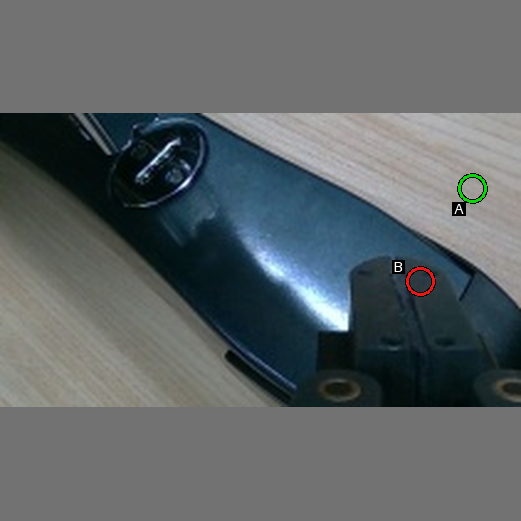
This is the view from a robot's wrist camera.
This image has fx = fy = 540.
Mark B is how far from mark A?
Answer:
Approx. 6.5 cm.
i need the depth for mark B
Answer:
Approx. 8.6 cm.
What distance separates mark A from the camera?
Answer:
Approx. 13.8 cm.
